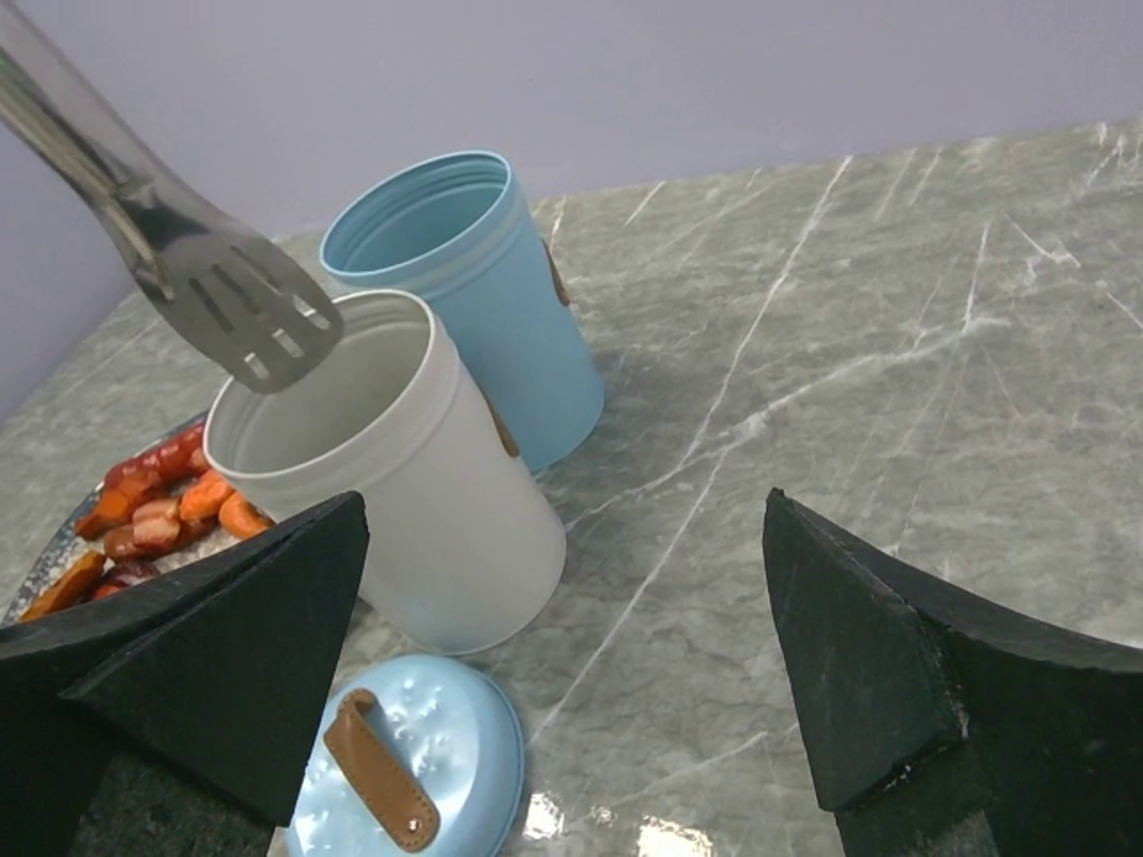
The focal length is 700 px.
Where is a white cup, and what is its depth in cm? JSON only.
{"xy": [384, 482], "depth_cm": 26.6}
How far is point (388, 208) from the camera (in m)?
0.393
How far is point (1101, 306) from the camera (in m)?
0.374
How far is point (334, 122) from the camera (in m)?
0.653
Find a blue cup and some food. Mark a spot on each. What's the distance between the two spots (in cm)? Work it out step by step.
Blue cup: pixel (474, 268), depth ~ 33.1 cm
Food: pixel (154, 509), depth ~ 46.0 cm
Difference in the image plane ~ 26.6 cm
Depth difference = 46.0 - 33.1 = 12.9 cm
Distance = sqrt(difference in the image plane**2 + depth difference**2) = sqrt(26.6**2 + 12.9**2) = 29.6 cm
